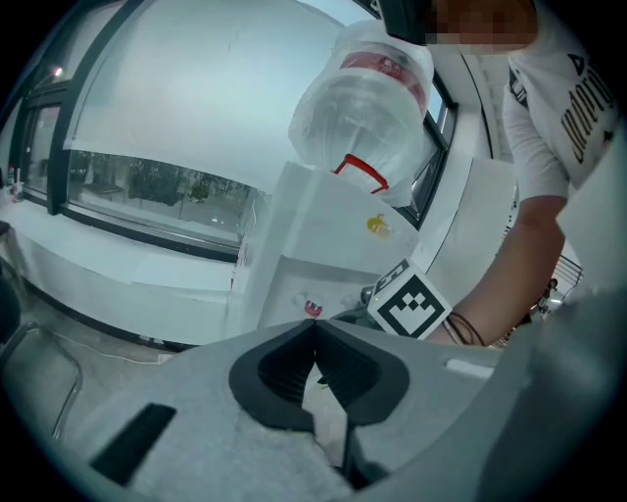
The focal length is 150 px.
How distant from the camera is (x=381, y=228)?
201 millimetres

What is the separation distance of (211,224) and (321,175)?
841 mm

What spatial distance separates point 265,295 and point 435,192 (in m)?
1.615

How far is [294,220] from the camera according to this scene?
15.1 cm

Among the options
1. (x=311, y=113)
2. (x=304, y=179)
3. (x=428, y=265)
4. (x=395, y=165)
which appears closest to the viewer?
(x=304, y=179)

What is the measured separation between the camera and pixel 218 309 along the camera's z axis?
46.7 cm

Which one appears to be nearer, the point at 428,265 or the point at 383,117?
the point at 383,117

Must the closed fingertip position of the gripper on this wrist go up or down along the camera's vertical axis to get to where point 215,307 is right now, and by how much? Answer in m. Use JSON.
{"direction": "down", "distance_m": 0.163}

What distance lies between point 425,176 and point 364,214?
154.4 centimetres

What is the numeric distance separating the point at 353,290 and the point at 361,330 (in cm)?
21.3

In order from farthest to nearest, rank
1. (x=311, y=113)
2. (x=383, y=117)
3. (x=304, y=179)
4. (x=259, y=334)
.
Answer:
(x=311, y=113), (x=383, y=117), (x=304, y=179), (x=259, y=334)

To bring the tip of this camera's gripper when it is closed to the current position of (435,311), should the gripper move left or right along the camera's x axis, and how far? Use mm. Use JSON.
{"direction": "right", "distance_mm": 111}

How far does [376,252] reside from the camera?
0.715 ft

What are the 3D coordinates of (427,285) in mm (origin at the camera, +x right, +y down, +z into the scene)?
(110, 36, 119)

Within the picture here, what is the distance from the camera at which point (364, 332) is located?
0.260ft

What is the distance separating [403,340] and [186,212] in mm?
978

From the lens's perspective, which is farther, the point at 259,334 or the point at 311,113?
the point at 311,113

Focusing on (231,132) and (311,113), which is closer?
(311,113)

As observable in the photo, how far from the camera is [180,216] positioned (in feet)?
2.136

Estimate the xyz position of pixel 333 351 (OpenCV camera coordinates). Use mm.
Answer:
(12, 61, 77)

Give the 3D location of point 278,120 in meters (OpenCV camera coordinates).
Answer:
(-0.161, -0.607, 0.563)

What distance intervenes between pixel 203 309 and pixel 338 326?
572 millimetres

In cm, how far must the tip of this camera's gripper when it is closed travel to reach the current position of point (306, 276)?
12.0

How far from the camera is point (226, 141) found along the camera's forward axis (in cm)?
53.1

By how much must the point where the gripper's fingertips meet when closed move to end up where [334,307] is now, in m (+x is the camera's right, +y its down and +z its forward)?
(0.036, 0.066, 0.174)

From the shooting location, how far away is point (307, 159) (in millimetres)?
255

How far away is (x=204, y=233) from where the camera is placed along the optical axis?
0.734 metres
